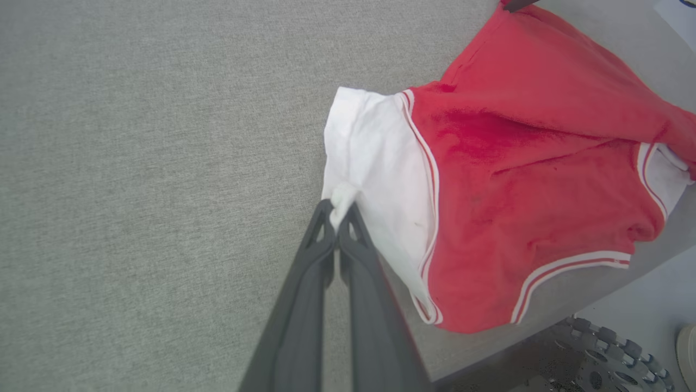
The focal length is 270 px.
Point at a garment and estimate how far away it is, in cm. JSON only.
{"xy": [511, 167], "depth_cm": 21.6}
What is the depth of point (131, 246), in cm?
16.4
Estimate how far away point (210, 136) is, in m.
0.192
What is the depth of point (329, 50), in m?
0.236
